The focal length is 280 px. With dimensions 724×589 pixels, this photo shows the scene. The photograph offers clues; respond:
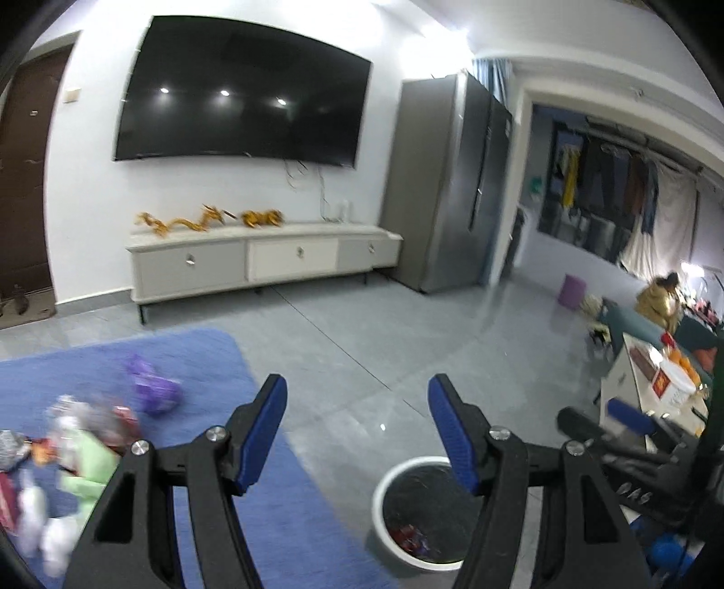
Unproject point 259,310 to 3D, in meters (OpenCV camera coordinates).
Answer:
(-0.541, 0.026, 1.450)

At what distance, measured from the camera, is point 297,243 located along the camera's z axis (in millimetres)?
1543

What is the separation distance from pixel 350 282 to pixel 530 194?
9.915 feet

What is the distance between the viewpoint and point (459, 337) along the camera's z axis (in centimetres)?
155.0

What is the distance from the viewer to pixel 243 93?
1098 mm

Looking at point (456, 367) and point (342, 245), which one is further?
point (342, 245)

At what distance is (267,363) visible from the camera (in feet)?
3.52

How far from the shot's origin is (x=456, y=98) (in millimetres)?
1461

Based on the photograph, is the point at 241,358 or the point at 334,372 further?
the point at 334,372

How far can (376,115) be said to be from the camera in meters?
1.78

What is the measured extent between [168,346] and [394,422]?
30.58 inches

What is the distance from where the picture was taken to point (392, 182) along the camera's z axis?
2.08 m

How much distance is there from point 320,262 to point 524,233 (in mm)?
3019

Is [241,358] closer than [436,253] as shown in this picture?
Yes

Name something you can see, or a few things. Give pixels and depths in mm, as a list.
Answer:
- purple wrapper (152, 385): 223 mm
- wall-mounted TV (240, 95): 1101 mm
- low white TV cabinet (254, 258): 1409 mm
- bin (385, 494): 409 mm
- blue blanket (190, 363): 323 mm
- grey fridge (448, 181): 1704 mm

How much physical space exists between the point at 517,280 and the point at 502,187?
5.063 feet

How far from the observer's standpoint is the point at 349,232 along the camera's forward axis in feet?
5.82

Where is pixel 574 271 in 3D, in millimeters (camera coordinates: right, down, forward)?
(2917, -455, 2901)
